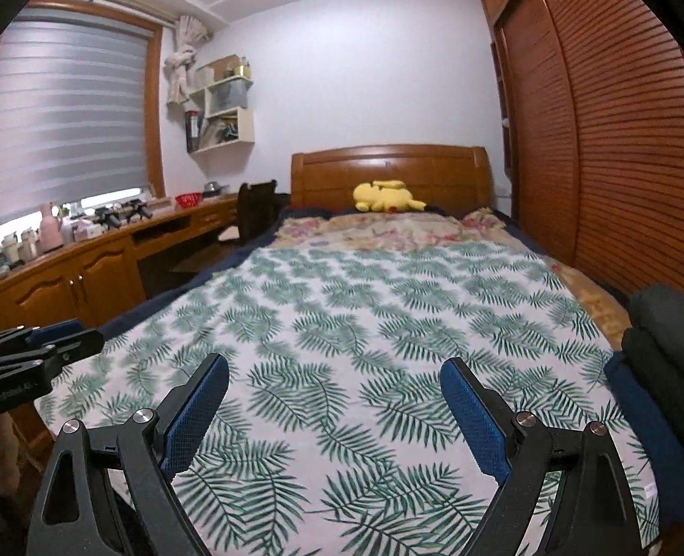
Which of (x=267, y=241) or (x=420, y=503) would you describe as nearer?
(x=420, y=503)

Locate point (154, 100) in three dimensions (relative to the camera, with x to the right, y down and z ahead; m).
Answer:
(-1.377, -1.322, 1.476)

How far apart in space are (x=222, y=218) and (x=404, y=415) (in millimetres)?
1940

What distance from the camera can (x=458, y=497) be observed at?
9.08 inches

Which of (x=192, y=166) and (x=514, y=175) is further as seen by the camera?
(x=192, y=166)

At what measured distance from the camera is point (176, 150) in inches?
73.62

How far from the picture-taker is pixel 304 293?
844mm

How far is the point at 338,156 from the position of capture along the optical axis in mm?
1973

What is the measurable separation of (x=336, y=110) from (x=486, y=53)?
1.295 m

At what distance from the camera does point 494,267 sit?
824 millimetres

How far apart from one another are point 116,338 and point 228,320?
0.341m

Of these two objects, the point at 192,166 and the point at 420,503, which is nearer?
the point at 420,503

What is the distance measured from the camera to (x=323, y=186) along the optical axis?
2.012 meters

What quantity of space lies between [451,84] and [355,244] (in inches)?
58.84

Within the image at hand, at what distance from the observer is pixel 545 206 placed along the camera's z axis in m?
1.115

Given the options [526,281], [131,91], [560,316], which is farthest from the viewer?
[131,91]

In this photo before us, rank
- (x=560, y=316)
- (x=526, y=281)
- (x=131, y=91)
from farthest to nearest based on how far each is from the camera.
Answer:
(x=131, y=91) → (x=526, y=281) → (x=560, y=316)

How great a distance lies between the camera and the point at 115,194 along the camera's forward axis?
1.404m

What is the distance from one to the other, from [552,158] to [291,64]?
198.1 cm

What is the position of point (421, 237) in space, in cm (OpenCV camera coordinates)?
(40.5, -20.4, 140.9)

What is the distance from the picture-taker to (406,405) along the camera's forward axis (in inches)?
15.93

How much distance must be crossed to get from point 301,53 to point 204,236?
1640mm

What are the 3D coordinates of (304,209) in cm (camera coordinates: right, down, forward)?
(-26.0, -47.2, 193.6)
